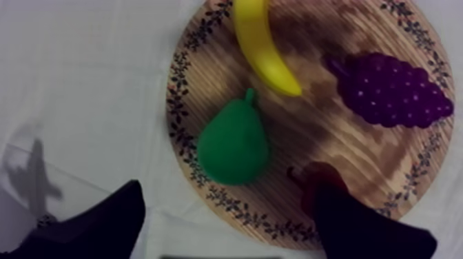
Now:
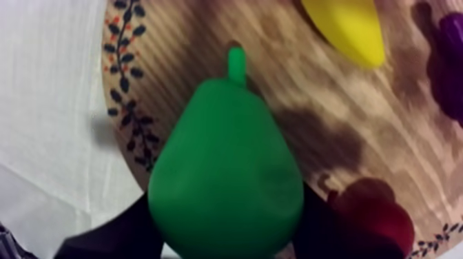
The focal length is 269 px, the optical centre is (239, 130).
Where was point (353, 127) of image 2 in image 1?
[298, 131]
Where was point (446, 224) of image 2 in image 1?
[390, 194]
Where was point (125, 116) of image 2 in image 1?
[179, 136]
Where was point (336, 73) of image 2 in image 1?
[282, 103]
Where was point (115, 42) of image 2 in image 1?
[172, 98]
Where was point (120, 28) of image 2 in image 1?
[174, 91]
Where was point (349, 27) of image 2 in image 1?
[274, 78]
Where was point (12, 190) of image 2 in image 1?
[91, 199]
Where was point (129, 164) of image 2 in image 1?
[180, 163]
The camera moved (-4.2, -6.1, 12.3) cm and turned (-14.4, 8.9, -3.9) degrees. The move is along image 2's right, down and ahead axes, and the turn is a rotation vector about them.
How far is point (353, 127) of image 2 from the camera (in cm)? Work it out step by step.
Same point in image 1: (298, 131)
Lens distortion: too large to triangulate
Depth by eye ≈ 13.7 cm
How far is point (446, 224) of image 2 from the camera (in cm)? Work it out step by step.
Same point in image 1: (390, 194)
Lens distortion: too large to triangulate
Depth by eye ≈ 14.9 cm
